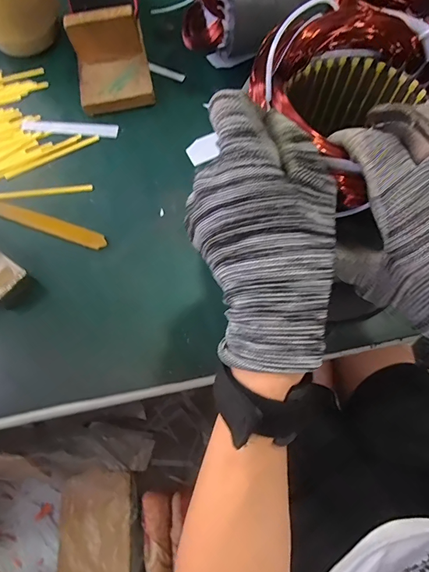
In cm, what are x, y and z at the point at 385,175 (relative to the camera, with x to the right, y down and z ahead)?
(8.5, -5.5, 19.2)

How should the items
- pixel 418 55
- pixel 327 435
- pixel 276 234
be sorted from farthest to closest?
pixel 327 435, pixel 418 55, pixel 276 234

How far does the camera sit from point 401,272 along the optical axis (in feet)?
0.660

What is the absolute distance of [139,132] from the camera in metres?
0.435

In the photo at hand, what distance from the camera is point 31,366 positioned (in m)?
0.353

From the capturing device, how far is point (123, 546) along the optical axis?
623 mm

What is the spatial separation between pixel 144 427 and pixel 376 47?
0.954 m

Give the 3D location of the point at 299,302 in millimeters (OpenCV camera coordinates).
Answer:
(41, 8, 186)

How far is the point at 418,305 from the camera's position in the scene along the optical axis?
20.4 centimetres

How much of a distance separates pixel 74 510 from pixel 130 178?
0.604m

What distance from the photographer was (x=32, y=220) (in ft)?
1.292

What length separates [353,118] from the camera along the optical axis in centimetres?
32.0

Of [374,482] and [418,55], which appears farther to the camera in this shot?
[374,482]

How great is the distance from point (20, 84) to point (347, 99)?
1.263 feet

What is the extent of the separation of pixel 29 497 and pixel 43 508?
0.035 metres

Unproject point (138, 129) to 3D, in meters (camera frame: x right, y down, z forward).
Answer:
(-0.086, -0.178, 0.437)

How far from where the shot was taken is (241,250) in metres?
0.186

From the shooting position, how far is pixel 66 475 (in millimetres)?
691

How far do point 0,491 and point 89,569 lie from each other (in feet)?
0.925

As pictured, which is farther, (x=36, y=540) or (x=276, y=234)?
(x=36, y=540)

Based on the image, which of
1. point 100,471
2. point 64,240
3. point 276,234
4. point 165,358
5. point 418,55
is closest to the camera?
point 276,234

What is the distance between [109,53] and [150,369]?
35.8 centimetres
